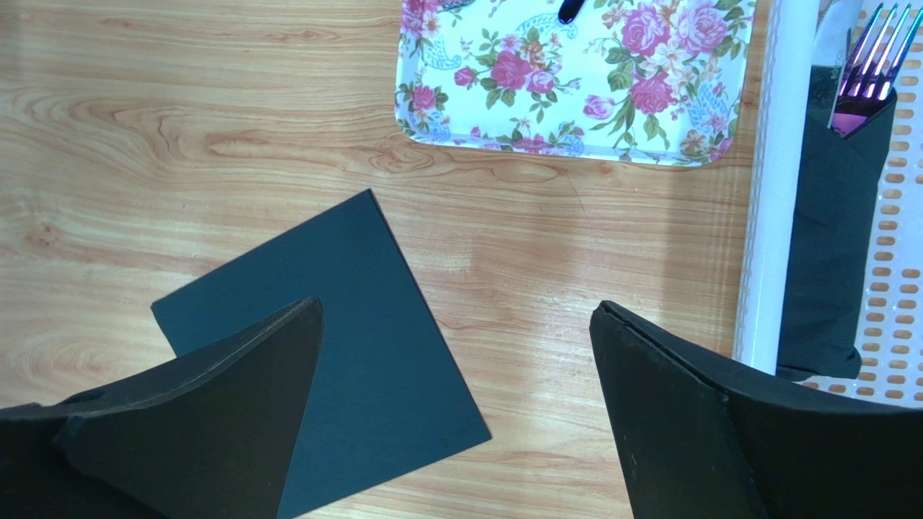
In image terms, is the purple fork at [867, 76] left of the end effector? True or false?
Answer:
False
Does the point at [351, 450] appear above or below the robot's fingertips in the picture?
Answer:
Below
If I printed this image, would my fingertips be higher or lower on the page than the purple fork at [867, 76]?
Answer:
Lower
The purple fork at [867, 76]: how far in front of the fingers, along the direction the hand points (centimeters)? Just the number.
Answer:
17.4
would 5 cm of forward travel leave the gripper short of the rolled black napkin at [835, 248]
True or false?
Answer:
True
